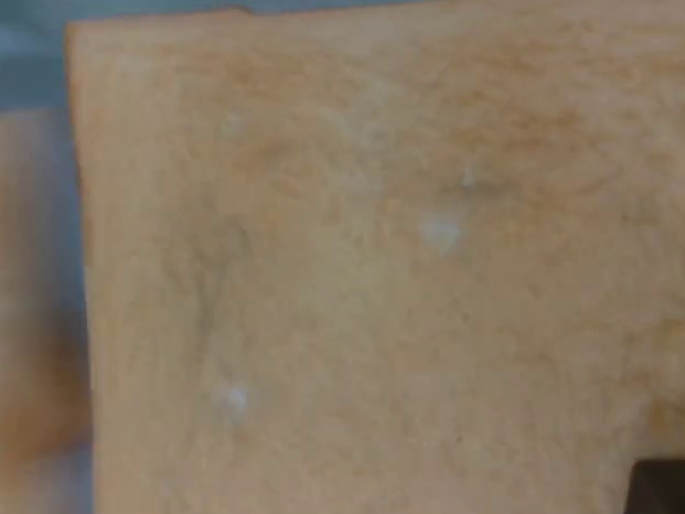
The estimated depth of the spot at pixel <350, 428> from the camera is 0.140 m.
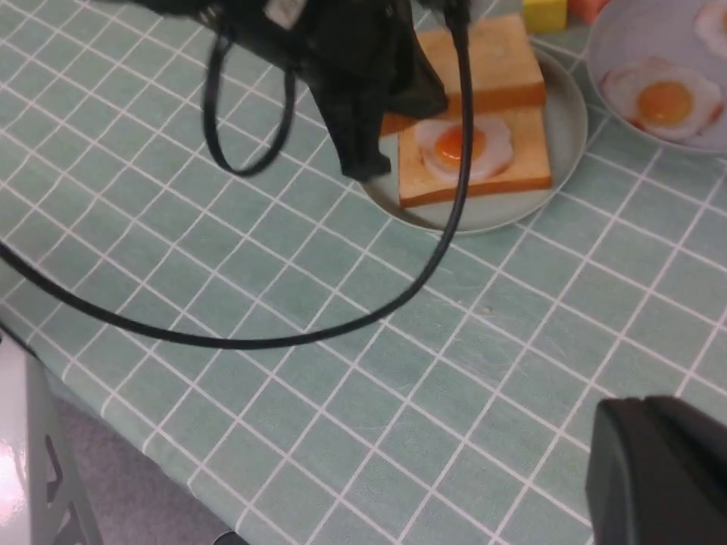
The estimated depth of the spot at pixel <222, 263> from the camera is 0.566 m.
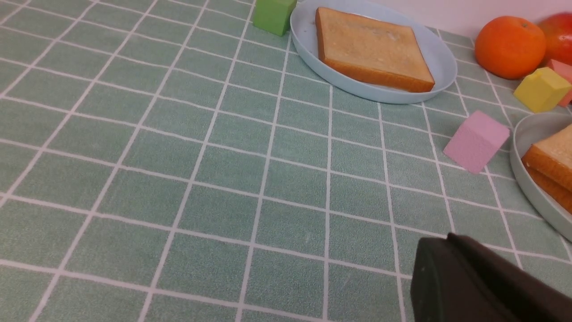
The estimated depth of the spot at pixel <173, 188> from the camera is 0.267 m.
